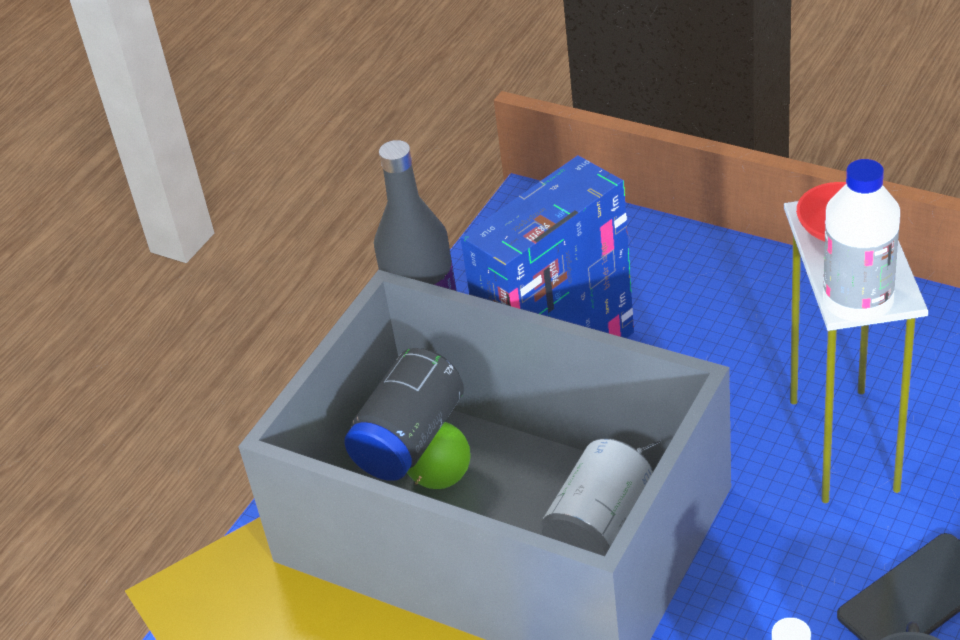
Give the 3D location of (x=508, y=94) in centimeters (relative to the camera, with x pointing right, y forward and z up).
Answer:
(3.4, 206.3, 26.8)

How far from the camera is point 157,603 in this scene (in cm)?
169.9

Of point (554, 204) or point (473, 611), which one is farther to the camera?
point (554, 204)

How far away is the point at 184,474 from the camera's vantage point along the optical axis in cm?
297.8

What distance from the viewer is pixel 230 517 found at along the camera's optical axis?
2.895 m

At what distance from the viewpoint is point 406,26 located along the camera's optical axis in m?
3.898

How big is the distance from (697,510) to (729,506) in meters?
0.084

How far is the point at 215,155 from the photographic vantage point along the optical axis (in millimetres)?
3628

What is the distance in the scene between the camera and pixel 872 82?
356.1 cm

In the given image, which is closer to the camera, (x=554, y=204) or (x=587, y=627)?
(x=587, y=627)

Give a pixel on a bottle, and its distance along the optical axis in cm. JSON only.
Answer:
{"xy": [861, 245], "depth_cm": 145.2}

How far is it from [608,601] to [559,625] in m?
0.081

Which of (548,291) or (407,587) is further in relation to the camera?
(548,291)

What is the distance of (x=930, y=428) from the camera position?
5.755 ft

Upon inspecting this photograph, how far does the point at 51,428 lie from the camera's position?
121.83 inches

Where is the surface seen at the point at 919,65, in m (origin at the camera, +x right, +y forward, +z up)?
(0.908, 3.586, 0.526)

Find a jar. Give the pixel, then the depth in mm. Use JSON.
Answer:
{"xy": [404, 414], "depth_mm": 1656}

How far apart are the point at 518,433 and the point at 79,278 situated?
1.793m

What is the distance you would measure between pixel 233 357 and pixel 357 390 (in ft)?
4.768
